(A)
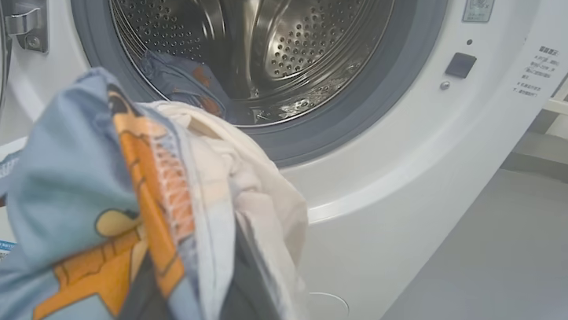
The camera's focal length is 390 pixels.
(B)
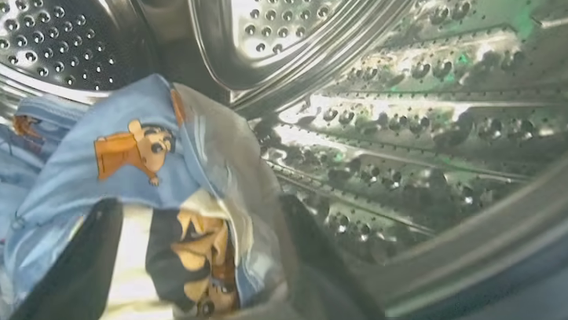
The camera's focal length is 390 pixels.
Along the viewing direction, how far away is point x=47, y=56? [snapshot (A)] The depth is 31.5 cm.
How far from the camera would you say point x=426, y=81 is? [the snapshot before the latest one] Roughly 39.6 cm.
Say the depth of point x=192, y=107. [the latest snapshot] It's about 22.0 cm away.
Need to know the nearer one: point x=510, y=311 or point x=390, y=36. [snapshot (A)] Point x=390, y=36, I think.
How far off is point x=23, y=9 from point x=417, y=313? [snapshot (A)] approx 75.9 cm
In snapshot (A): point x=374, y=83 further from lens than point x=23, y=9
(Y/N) Y
